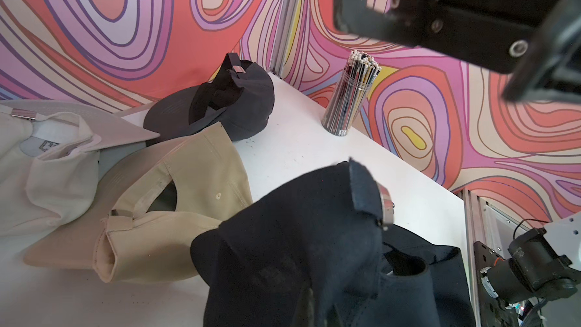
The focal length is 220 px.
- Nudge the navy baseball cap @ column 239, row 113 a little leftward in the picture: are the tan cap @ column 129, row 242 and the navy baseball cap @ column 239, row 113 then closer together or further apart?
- Closer together
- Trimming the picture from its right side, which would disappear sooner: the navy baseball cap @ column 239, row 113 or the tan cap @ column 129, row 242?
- The navy baseball cap
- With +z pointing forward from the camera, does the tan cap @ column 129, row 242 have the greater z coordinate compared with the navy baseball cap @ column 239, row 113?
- No
